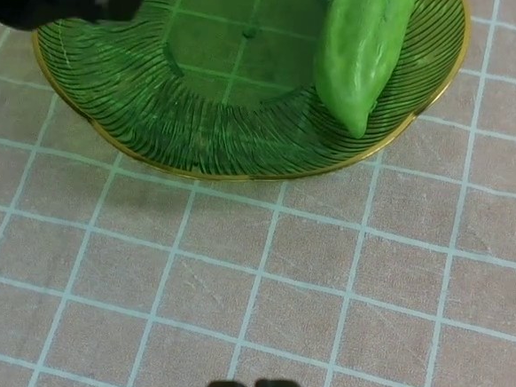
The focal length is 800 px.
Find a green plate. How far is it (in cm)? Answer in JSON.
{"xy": [186, 81], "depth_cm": 48.3}
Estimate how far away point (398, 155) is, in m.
0.46
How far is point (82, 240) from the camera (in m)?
0.44
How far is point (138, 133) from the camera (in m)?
0.46
